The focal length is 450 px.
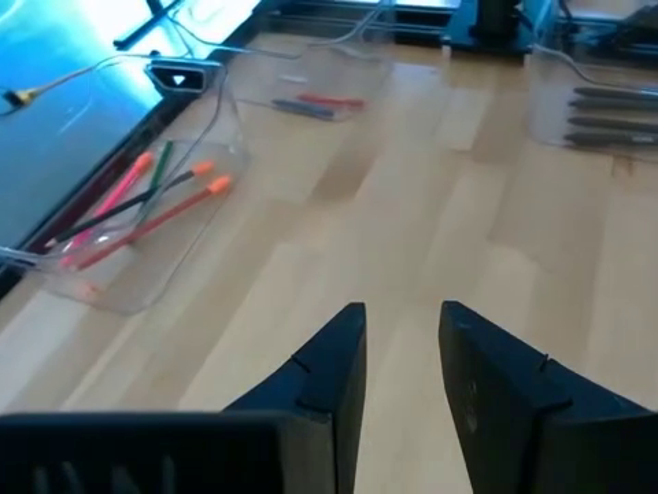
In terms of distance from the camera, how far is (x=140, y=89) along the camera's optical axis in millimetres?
647

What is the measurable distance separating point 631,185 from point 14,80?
3209 mm

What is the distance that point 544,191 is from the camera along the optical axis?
0.419 metres

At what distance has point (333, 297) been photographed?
391 millimetres

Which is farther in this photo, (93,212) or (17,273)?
(93,212)

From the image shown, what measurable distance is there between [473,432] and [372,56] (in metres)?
0.611

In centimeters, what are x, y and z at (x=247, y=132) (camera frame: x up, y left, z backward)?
(14.1, 10.0, -55.8)

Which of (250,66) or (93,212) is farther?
(250,66)

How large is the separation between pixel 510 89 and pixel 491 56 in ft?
0.241

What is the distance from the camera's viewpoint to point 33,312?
0.443 metres

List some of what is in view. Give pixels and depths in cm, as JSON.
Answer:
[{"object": "blue stick", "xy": [303, 107], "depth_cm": 56.7}]

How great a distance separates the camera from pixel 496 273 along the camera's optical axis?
375 millimetres

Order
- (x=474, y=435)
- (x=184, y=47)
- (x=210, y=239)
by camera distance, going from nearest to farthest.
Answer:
(x=474, y=435)
(x=210, y=239)
(x=184, y=47)

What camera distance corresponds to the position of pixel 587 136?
450 millimetres

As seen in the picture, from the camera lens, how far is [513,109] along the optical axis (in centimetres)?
49.9

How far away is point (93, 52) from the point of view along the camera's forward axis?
271.7 centimetres

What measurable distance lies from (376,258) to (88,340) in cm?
26.9

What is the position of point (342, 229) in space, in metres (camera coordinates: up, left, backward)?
(0.017, -0.014, -0.437)
